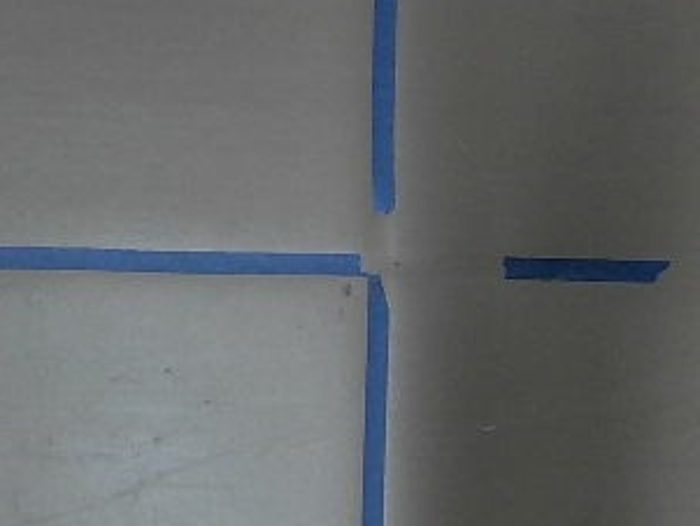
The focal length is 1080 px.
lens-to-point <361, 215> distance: 48.7 cm
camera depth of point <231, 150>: 48.7 cm
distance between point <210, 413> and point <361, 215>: 11.5 cm
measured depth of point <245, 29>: 48.1 cm
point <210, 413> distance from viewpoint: 49.8 cm
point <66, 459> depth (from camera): 50.3 cm
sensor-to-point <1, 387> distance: 50.1 cm
